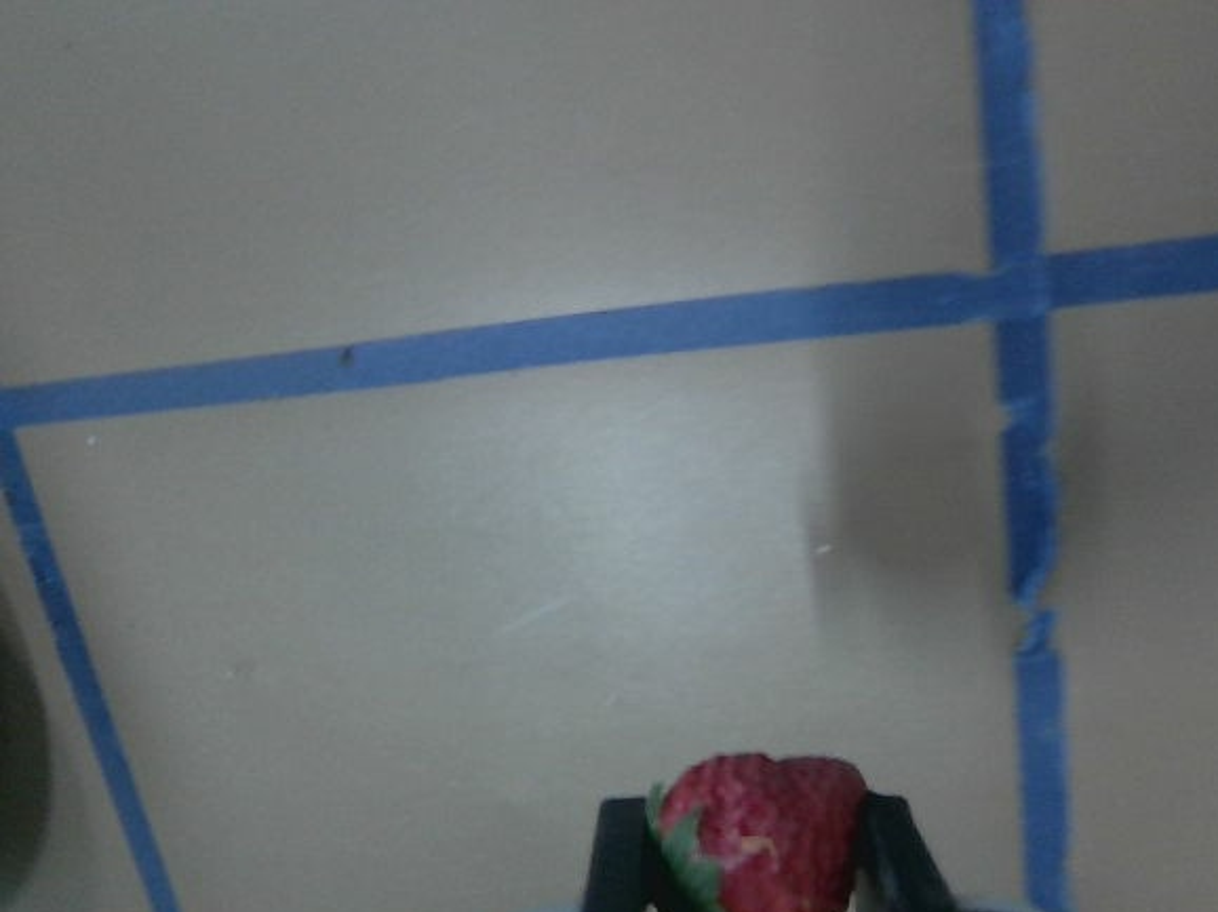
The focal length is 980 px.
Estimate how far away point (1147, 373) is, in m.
0.176
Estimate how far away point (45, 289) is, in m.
0.223
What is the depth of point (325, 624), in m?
0.234
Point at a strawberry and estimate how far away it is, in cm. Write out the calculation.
Position in the image: (755, 830)
Opposite edges: (666, 873), (851, 880)
Span in pixels = √((851 − 666)² + (880 − 873)²) = 185 px
Real span ≈ 2.7 cm
Depth = focal length × real span / span in pixels = 980 × 2.7 / 185 = 14.3 cm
